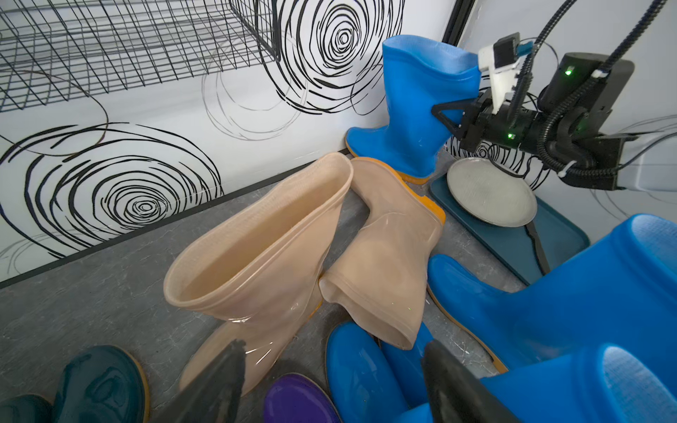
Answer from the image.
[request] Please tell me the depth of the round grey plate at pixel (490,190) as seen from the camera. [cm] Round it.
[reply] Estimated at 58 centimetres.
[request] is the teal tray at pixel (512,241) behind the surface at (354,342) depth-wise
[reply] Yep.
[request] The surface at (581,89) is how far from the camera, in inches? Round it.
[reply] It's 12 inches away.
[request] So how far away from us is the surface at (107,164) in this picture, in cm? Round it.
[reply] Close to 40 centimetres.
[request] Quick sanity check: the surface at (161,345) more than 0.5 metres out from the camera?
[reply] Nope.
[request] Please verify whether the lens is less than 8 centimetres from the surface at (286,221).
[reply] Nope.
